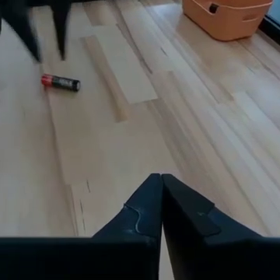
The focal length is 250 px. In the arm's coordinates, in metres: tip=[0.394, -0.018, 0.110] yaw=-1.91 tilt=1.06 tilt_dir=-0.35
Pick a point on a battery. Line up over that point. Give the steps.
Battery: pixel (61, 82)
Going straight down, the gripper lands at: (144, 262)
Gap right in the picture ≈ -0.103 m
Gap up in the picture ≈ 0.209 m
Picture right, in the arm's axes = (cos(yaw), sin(yaw)) = (cos(-1.91), sin(-1.91)) = (-0.333, -0.943)
Picture up, in the arm's axes = (-sin(yaw), cos(yaw)) = (0.943, -0.333)
Move = gap right × picture right + gap up × picture up = -0.103 × (-0.333, -0.943) + 0.209 × (0.943, -0.333) = (0.231, 0.028) m
New position = tip + move = (0.394, -0.018) + (0.231, 0.028) = (0.625, 0.010) m
Length of the move = √(0.231² + 0.028²) = 0.233 m
Lined up before moving (within 0.02 m)? 0.233 ≥ 0.02, so no
